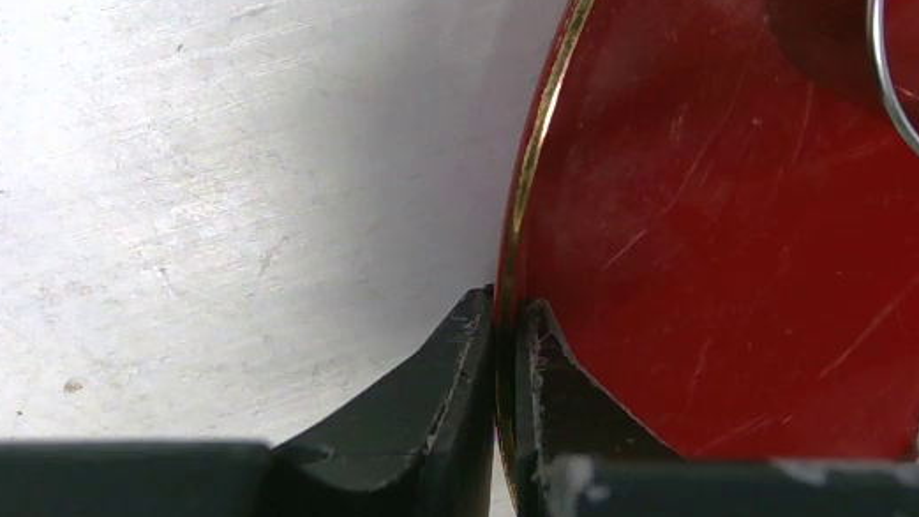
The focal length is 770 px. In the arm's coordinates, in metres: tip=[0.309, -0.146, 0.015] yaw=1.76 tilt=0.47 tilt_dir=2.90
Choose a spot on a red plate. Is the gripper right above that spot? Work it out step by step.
Red plate: at (754, 254)
Where the gripper would land: (504, 301)
Gap right in the picture ≈ 0.051 m
Gap up in the picture ≈ 0.009 m
Picture right, in the arm's axes = (cos(yaw), sin(yaw)) = (cos(1.76), sin(1.76)) = (-0.188, 0.982)
Picture up, in the arm's axes = (-sin(yaw), cos(yaw)) = (-0.982, -0.188)
Move = gap right · picture right + gap up · picture up = 0.051 · (-0.188, 0.982) + 0.009 · (-0.982, -0.188) = (-0.018, 0.048) m
Goal = tip + move = (0.309, -0.146) + (-0.018, 0.048) = (0.291, -0.098) m
Distance to move = √((-0.018)² + 0.048²) = 0.051 m
Lined up (within 0.02 m)? 0.051 ≥ 0.02, so no
